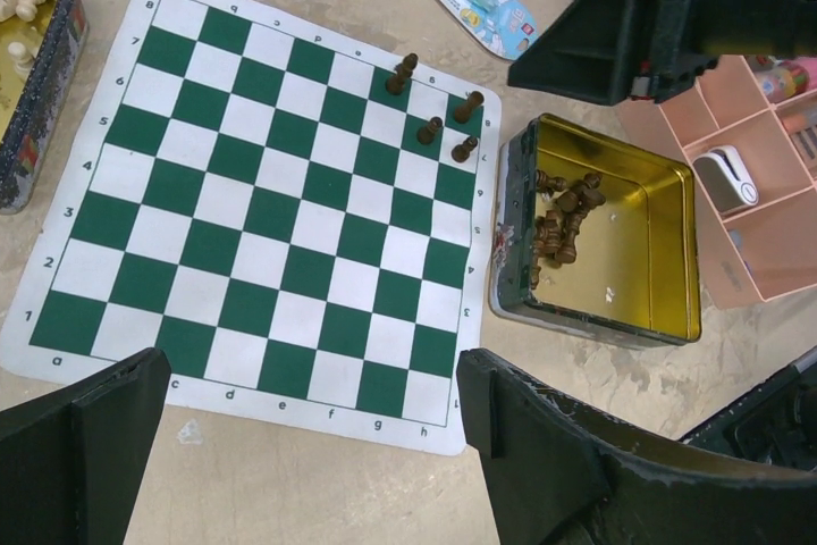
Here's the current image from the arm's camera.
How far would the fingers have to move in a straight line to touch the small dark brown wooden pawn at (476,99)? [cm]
about 34.7 centimetres
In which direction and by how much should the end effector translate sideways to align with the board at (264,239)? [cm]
left by 5.2 centimetres
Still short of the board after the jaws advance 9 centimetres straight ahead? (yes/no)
yes
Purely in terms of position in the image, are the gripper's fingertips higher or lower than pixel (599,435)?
higher
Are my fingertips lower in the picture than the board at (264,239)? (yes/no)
yes
